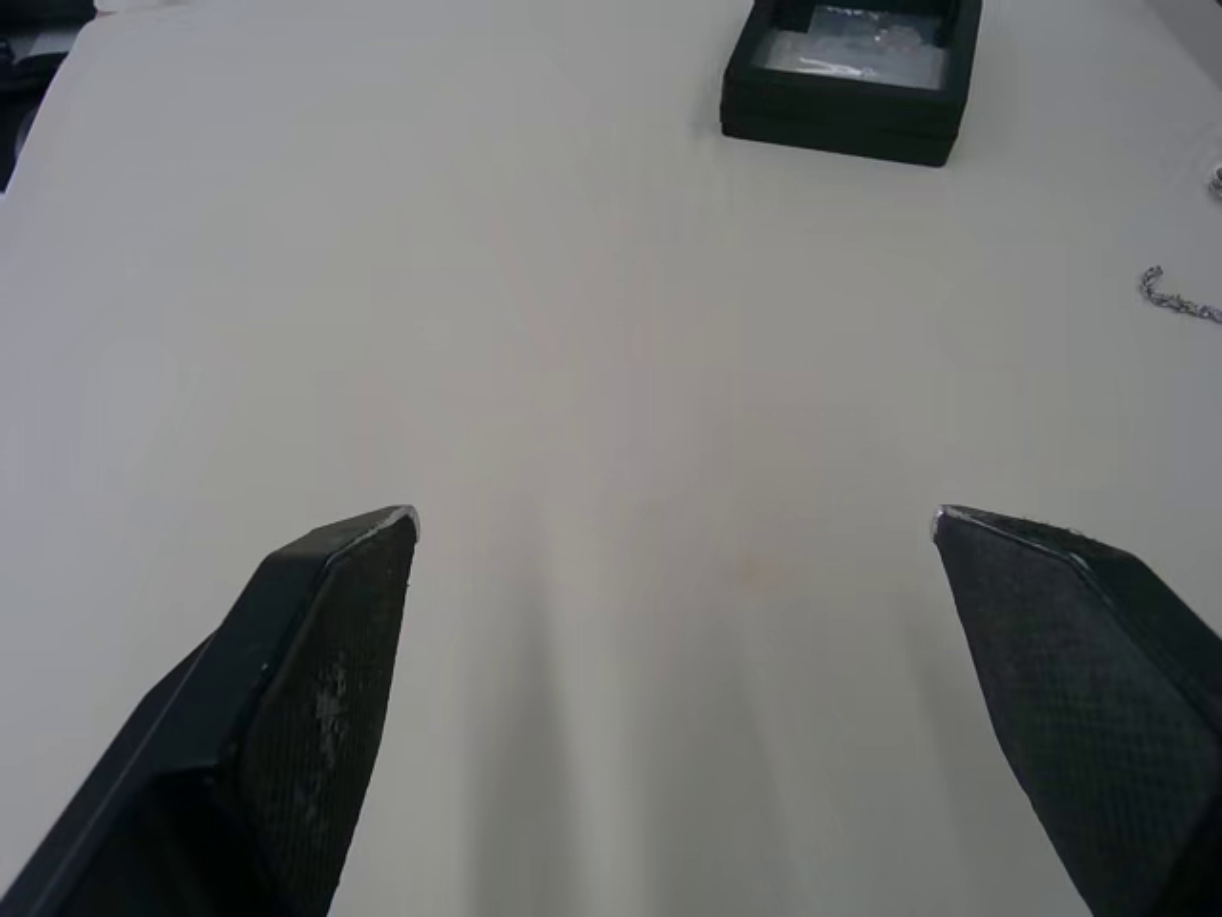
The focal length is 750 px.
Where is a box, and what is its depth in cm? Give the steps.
Pixel: (867, 77)
Edges: (733, 51), (968, 85)
Apparent span = √((968 - 733)² + (85 - 51)²) = 237 px
Physical span ≈ 6.8 cm
Distance from the camera = focal length × physical span / apparent span = 750 × 6.8 / 237 = 21.5 cm
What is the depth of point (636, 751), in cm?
14.0
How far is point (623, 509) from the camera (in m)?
0.167
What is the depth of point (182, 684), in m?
0.060
